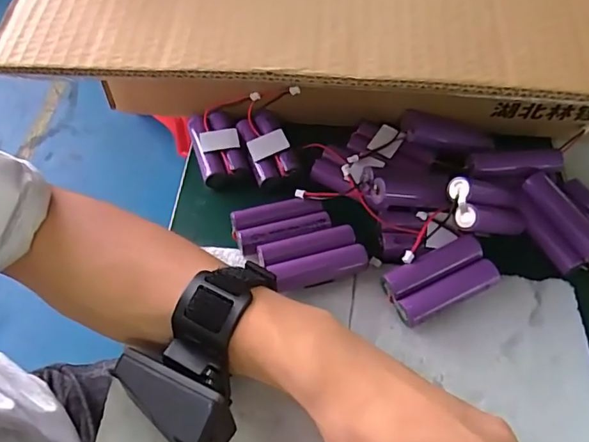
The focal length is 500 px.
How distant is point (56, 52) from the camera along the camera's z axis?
0.797 ft

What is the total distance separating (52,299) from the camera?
1.011ft

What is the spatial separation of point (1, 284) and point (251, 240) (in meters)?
0.988

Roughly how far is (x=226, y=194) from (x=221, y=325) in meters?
0.149

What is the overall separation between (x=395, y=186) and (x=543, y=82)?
5.20 inches

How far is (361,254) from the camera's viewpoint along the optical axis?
33.0 cm

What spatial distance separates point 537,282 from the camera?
341 millimetres

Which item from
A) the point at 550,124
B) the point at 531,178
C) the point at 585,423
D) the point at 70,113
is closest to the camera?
the point at 585,423

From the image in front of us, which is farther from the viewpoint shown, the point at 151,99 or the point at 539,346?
the point at 151,99

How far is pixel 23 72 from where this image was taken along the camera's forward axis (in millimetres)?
243

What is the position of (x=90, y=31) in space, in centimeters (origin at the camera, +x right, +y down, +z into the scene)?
(-10.7, -9.9, 24.8)

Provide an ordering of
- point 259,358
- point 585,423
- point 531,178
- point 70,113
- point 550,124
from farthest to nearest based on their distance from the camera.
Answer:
point 70,113 > point 550,124 > point 531,178 > point 585,423 > point 259,358

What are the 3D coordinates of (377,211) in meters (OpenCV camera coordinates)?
(0.059, -0.008, 0.364)

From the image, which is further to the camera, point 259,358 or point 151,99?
point 151,99

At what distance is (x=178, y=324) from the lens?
265 millimetres

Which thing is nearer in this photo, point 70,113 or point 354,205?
point 354,205

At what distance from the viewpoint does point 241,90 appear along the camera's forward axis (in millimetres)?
382

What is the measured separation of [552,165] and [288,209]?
19.7cm

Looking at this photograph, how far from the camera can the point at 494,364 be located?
308mm

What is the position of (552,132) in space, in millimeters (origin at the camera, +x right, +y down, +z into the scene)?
(208, -73, 411)

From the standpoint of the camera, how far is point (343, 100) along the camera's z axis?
0.382 metres

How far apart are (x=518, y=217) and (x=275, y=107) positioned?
0.199 meters

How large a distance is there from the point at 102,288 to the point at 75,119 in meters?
1.315
